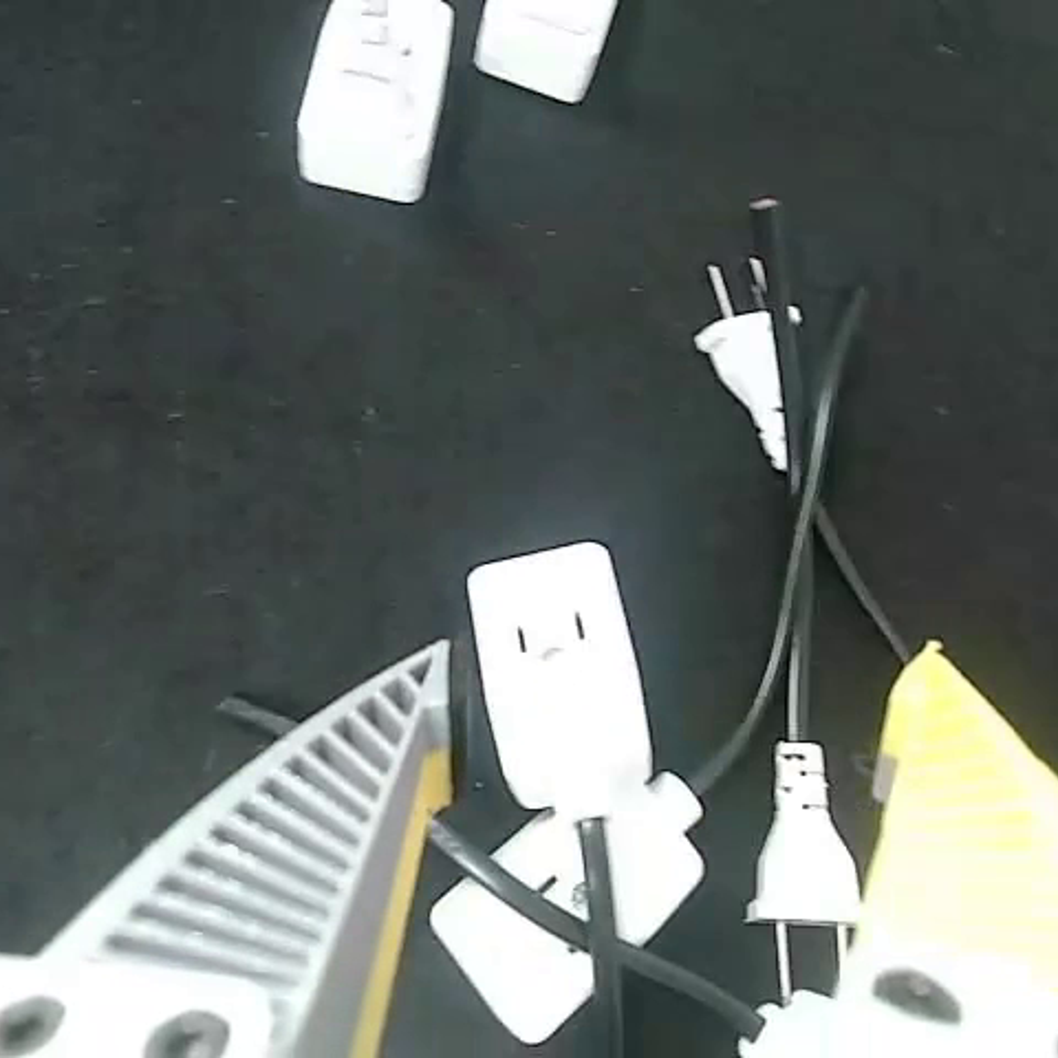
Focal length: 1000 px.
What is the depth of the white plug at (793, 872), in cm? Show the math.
True span ~ 2.0 cm
Endpoints: (759, 872), (856, 872)
Span in the image = 856 - 759 = 97 px
Depth = focal length * true span / span in the image = 1000 * 2.0 / 97 = 20.6 cm
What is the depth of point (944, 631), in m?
0.245
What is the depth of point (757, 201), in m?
0.270
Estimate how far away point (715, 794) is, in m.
0.223
